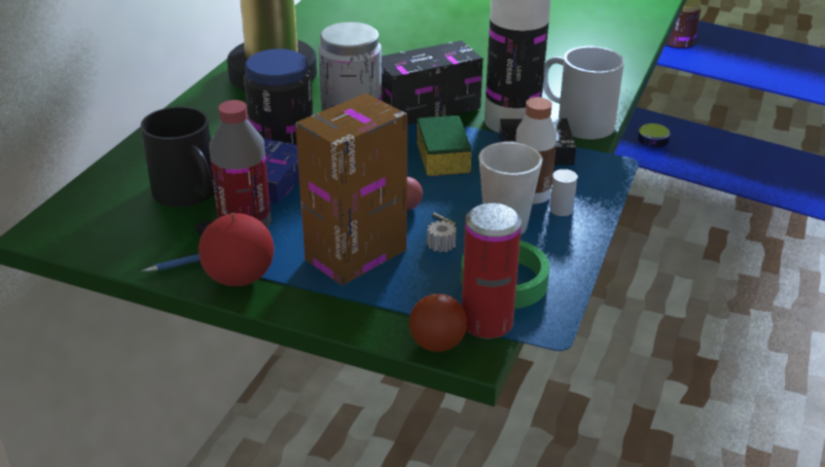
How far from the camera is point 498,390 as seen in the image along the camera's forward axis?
985 millimetres

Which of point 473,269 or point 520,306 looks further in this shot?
point 520,306

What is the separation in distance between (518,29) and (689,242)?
1337mm

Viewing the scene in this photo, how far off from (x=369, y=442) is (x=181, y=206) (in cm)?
85.4

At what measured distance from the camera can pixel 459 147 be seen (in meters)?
1.257

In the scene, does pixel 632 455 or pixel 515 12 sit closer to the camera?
pixel 515 12

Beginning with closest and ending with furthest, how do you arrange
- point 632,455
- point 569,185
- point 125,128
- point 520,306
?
1. point 520,306
2. point 569,185
3. point 125,128
4. point 632,455

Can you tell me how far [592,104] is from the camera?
4.345ft

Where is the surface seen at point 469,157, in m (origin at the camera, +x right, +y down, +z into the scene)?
(0.071, -0.095, 1.263)

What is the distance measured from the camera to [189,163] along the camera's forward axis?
118.6 cm

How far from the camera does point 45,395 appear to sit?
142.5 cm

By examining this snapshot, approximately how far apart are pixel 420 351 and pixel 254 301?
7.54 inches

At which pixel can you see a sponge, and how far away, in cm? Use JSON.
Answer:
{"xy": [444, 145], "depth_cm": 126.1}

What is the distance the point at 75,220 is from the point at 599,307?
4.440ft

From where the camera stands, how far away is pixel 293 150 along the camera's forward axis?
4.149 ft

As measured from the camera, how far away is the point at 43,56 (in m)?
1.266

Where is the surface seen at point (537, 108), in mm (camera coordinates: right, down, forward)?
(143, -143, 1161)

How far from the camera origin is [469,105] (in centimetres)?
140.6
